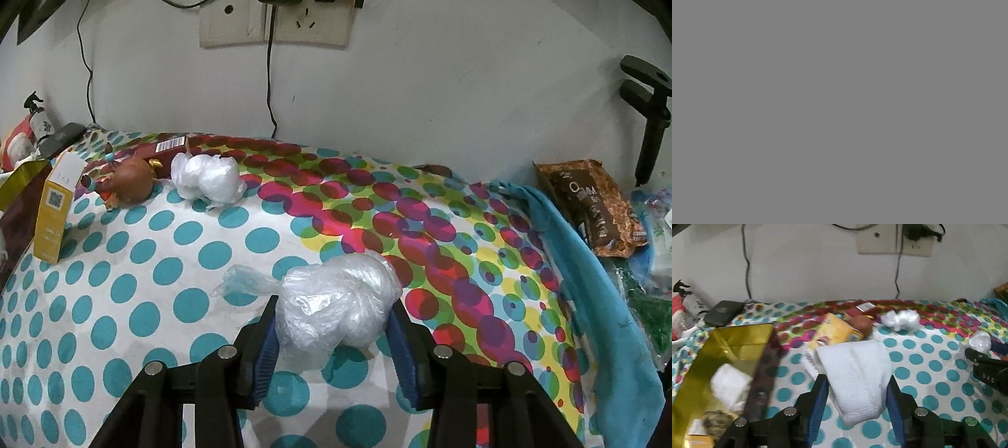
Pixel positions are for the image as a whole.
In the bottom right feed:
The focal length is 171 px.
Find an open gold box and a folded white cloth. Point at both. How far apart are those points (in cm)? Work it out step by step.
Open gold box: at (727, 341), depth ~ 28.1 cm
Folded white cloth: at (858, 371), depth ~ 10.6 cm
Difference in the image plane ~ 26.7 cm
Depth difference = 28.1 - 10.6 = 17.5 cm
Total distance = sqrt(difference in the image plane**2 + depth difference**2) = sqrt(26.7**2 + 17.5**2) = 31.9 cm
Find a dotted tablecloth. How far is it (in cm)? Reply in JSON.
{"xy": [928, 391], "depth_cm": 21.9}
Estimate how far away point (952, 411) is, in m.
0.19
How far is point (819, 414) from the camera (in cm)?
8.3
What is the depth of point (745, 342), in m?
0.29
